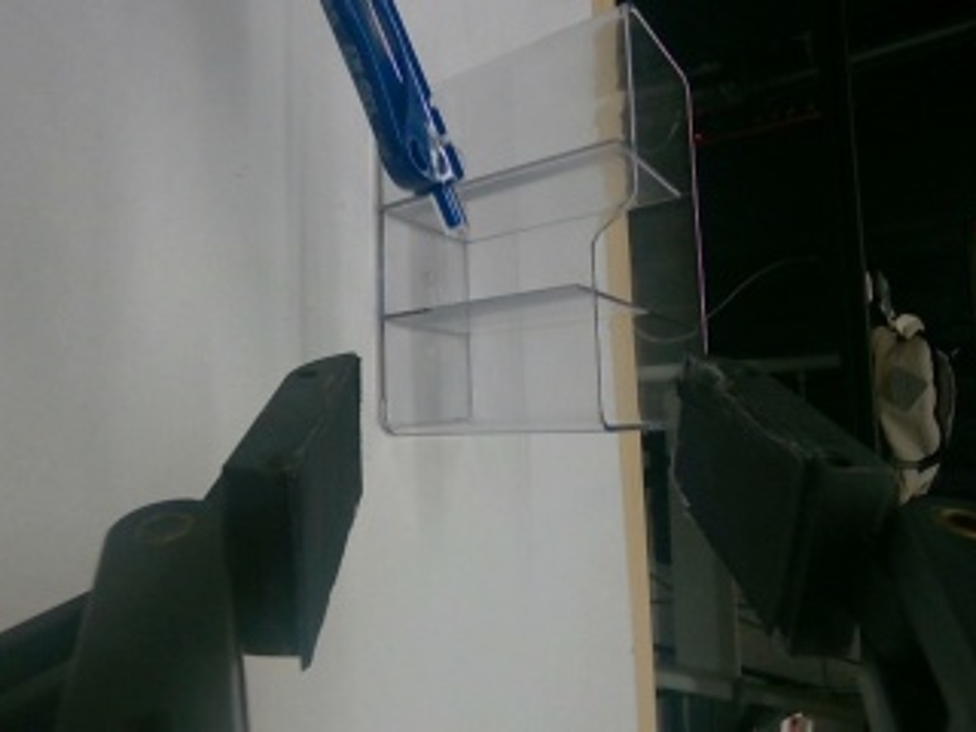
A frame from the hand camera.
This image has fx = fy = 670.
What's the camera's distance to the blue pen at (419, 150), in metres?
Maybe 0.130 m.
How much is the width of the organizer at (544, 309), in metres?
Roughly 0.113 m.
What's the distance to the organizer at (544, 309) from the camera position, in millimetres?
Maybe 202 mm.
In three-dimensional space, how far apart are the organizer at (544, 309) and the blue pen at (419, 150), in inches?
~3.3 in
